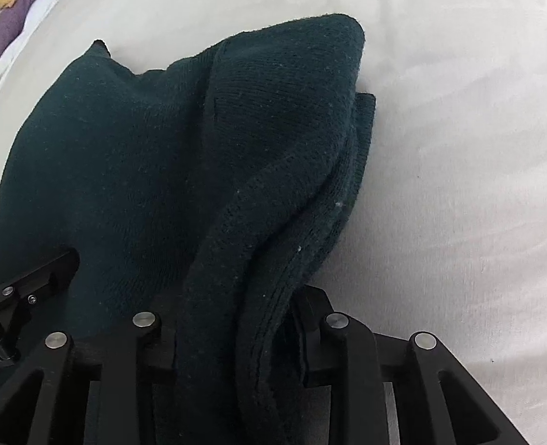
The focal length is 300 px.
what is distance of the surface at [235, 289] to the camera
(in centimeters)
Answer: 9 centimeters
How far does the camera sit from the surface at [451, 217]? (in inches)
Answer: 4 inches
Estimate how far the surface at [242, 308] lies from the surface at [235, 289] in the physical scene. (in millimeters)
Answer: 7 millimeters
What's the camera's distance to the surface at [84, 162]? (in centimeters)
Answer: 15 centimeters
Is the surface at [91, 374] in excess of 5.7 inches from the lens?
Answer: no
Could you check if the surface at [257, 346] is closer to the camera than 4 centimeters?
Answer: no
